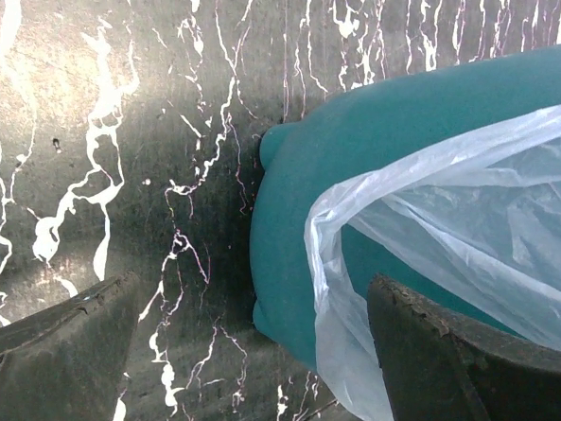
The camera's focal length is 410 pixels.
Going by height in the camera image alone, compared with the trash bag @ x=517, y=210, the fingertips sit lower.
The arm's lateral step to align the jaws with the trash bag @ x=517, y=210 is 8.3 centimeters to the right.
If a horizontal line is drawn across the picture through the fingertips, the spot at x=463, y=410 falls below it.
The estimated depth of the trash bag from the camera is 12.7 centimeters.
